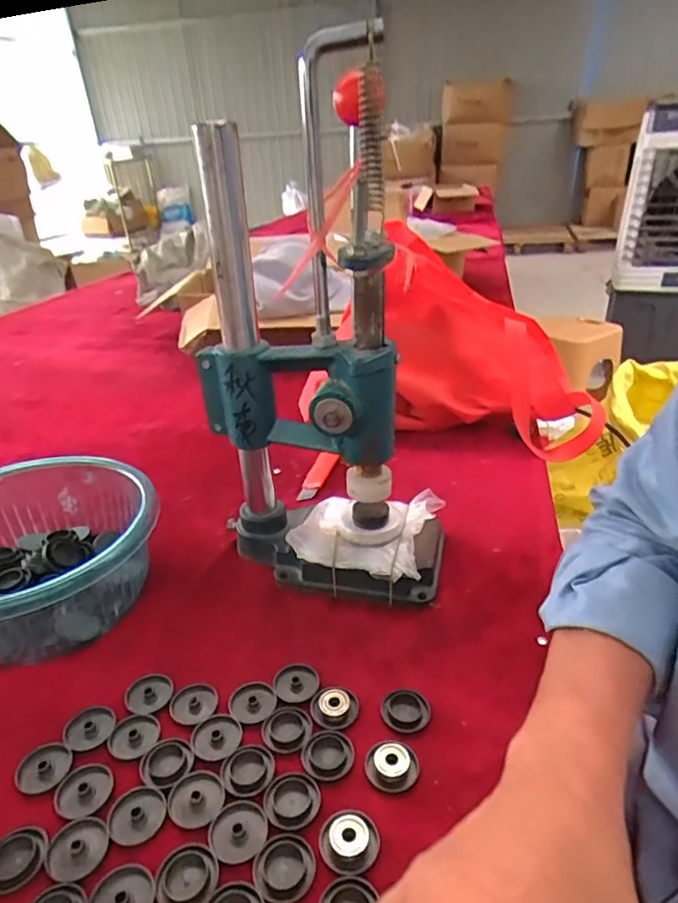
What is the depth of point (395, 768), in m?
0.337
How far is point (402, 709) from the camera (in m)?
0.372
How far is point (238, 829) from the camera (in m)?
0.310
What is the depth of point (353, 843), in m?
0.301
